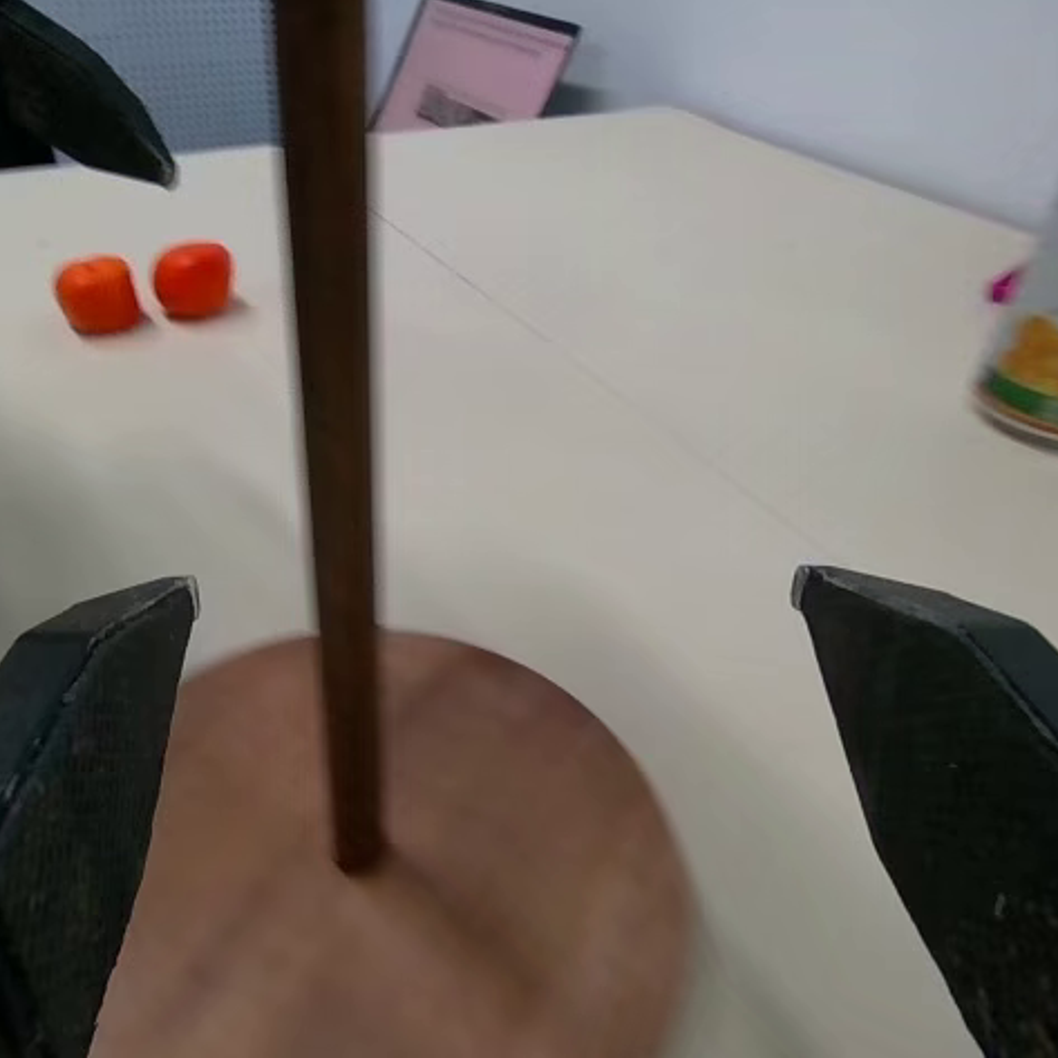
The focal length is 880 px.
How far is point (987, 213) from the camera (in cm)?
60.6
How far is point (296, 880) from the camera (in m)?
0.186
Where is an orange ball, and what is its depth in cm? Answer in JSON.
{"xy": [189, 276], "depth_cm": 43.5}
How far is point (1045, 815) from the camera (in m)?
0.064
